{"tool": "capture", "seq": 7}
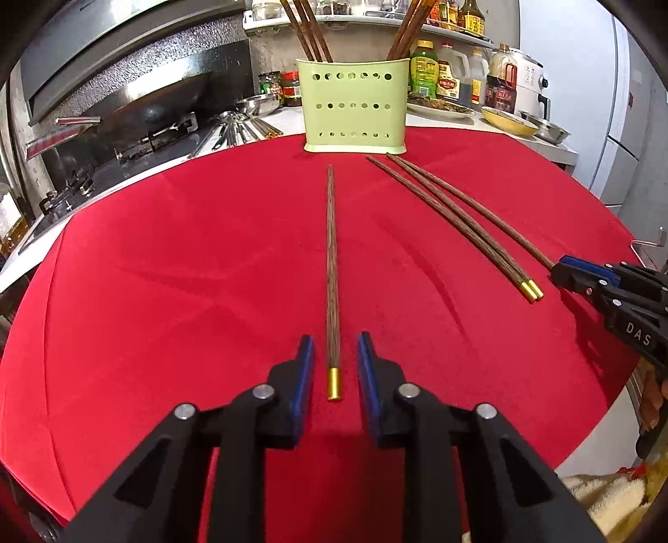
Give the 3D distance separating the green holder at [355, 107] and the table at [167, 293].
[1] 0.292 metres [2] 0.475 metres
[1] 0.292 metres

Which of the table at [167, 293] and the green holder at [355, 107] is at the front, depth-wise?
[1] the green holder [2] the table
[2] the table

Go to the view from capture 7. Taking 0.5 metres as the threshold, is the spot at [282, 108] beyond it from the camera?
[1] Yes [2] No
[1] Yes

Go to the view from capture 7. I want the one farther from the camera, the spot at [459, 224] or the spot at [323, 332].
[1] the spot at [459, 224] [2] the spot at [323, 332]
[1] the spot at [459, 224]

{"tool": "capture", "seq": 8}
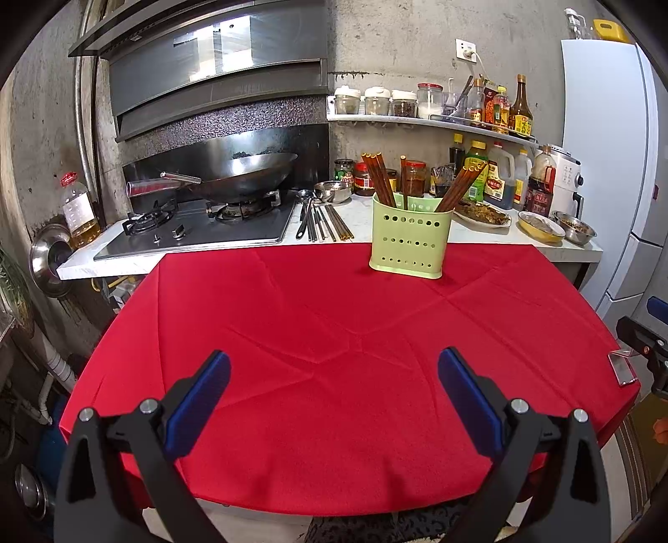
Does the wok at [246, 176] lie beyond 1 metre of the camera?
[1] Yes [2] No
[2] No

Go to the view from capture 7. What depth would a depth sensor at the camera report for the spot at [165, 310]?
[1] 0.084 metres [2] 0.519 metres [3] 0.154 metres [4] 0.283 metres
[3] 0.154 metres

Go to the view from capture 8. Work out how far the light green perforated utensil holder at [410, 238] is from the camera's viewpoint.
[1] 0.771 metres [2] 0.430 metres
[2] 0.430 metres

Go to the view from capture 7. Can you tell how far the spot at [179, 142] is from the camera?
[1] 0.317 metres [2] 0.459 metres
[2] 0.459 metres

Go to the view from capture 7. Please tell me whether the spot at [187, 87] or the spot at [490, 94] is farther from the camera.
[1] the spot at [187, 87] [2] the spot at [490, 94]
[2] the spot at [490, 94]

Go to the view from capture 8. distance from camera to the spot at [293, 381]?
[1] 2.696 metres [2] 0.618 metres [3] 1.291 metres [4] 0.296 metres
[4] 0.296 metres

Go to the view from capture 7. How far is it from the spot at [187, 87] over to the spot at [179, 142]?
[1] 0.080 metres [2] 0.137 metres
[2] 0.137 metres

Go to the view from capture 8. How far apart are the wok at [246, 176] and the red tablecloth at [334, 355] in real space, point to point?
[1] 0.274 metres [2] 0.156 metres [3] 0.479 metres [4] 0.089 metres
[3] 0.479 metres

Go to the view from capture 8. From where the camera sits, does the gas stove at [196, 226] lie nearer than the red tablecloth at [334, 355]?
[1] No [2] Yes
[1] No

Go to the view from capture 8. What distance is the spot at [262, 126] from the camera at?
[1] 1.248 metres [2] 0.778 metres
[2] 0.778 metres

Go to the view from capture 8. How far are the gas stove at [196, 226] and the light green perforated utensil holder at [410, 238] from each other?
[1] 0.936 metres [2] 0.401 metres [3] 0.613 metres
[3] 0.613 metres

